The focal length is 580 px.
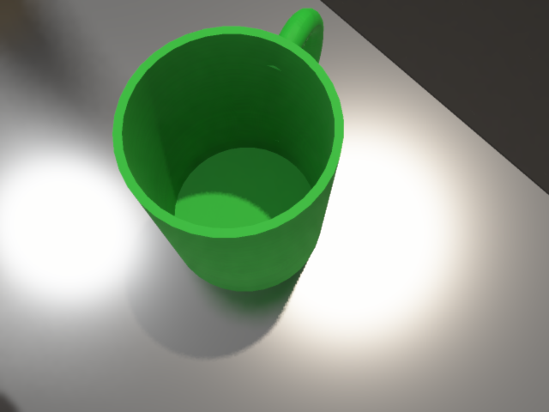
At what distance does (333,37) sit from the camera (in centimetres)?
31.0

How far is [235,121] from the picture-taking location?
25.9cm

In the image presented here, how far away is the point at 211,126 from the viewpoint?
0.257 metres

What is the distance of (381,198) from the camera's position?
0.282 m

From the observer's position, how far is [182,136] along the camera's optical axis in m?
0.248

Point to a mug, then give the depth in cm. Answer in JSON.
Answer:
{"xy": [234, 148], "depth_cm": 28.7}

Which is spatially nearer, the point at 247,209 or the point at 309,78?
the point at 309,78

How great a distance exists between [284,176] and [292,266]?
5.2 centimetres

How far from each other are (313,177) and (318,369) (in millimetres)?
86

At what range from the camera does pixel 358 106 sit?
29.8 centimetres

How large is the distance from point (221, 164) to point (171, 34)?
8.2cm

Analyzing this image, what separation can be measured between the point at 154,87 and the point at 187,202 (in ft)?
0.282

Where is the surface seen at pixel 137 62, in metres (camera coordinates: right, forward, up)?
(-0.072, 0.307, 0.076)

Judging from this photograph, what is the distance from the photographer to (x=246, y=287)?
260 mm

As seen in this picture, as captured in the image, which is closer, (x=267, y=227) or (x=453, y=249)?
(x=267, y=227)

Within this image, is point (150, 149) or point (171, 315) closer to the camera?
point (150, 149)

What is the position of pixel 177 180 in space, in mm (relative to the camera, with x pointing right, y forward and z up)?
(-45, 271, 12)

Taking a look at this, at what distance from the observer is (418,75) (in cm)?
100.4
